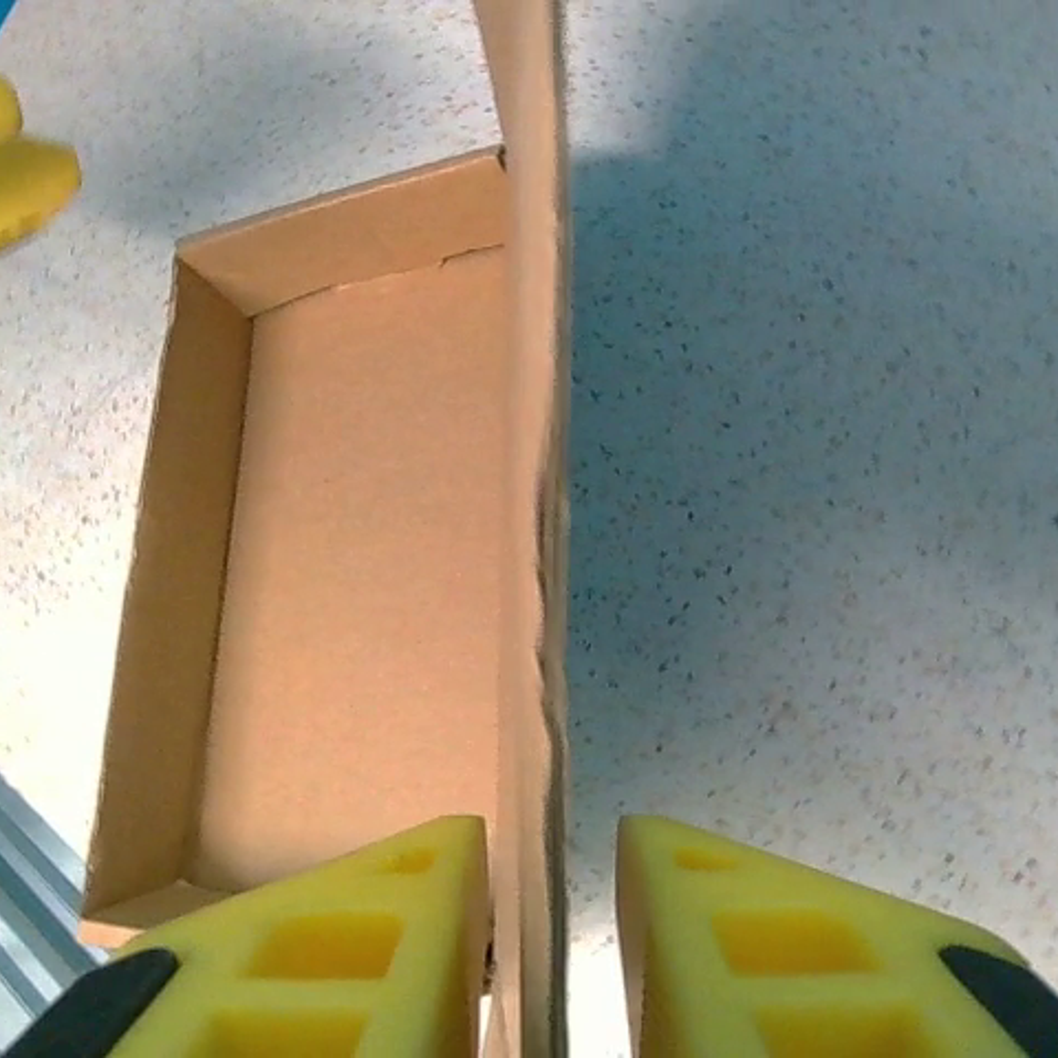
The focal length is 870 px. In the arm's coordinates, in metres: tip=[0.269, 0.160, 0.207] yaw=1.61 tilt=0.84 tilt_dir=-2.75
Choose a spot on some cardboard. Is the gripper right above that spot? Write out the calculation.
Cardboard: at (342, 662)
Going straight down, the gripper lands at: (785, 830)
Gap right in the image ≈ -0.156 m
Gap up in the image ≈ 0.062 m
Image right, in the arm's axes = (cos(yaw), sin(yaw)) = (cos(1.61), sin(1.61)) = (-0.039, 0.999)
Image up, in the arm's axes = (-sin(yaw), cos(yaw)) = (-0.999, -0.039)
Move = gap right × image right + gap up × image up = -0.156 × (-0.039, 0.999) + 0.062 × (-0.999, -0.039) = (-0.056, -0.158) m
New position = tip + move = (0.269, 0.160) + (-0.056, -0.158) = (0.213, 0.002) m
Distance to move = √((-0.056)² + (-0.158)²) = 0.168 m
Lined up (within 0.02 m)? 0.168 ≥ 0.02, so no
